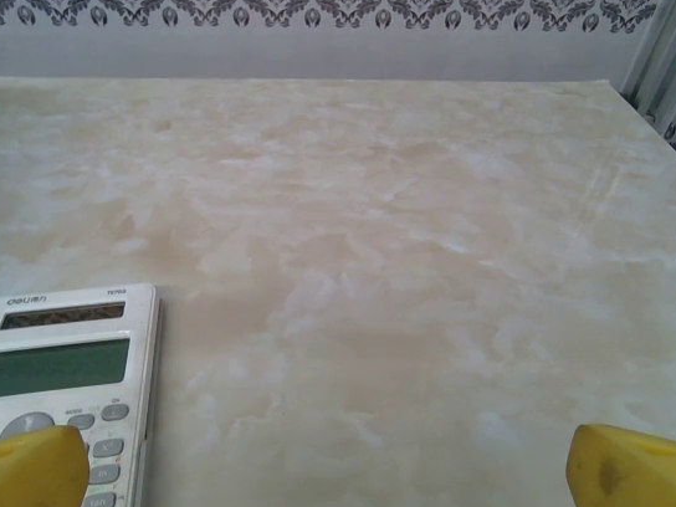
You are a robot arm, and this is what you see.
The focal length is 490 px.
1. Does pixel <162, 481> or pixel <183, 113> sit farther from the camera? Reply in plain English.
Pixel <183, 113>, by depth.
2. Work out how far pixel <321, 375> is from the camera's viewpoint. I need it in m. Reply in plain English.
That's 0.206 metres.
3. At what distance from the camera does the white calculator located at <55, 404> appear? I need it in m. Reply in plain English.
Looks like 0.175 metres.
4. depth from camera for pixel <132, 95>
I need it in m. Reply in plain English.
Close to 0.393 metres.
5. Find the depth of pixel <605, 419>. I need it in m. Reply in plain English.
0.195 metres from the camera.
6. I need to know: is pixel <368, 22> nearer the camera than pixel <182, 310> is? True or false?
False.
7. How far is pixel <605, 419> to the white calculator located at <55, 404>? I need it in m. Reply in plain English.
Best guess: 0.213 metres.
